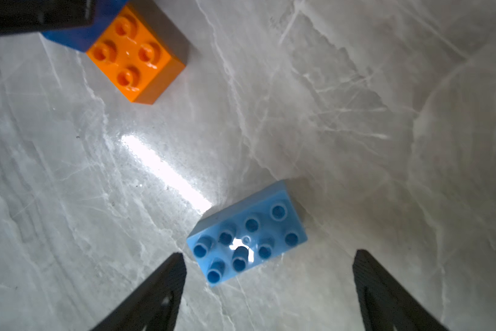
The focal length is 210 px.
In a mirror-image copy of the picture, is the orange square at (129, 54) farther left than the light blue lego brick at (245, 235)? -> No
A person stands opposite the camera, facing it. Is 'reach right from the orange square at (129, 54)' the right advice for getting the light blue lego brick at (245, 235)? -> No
If a horizontal line swept up the image from its bottom edge, which would it touch first, the orange square at (129, 54) or the light blue lego brick at (245, 235)? -> The light blue lego brick
